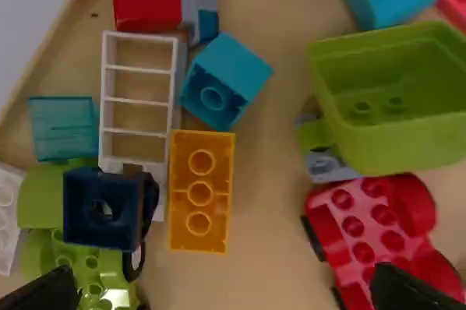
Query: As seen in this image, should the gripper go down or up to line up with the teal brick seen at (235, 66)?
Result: up
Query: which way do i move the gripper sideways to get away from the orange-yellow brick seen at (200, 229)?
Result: right
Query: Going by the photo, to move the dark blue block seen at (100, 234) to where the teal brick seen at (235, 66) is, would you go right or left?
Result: right
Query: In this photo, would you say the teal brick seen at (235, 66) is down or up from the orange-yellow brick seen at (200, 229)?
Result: up
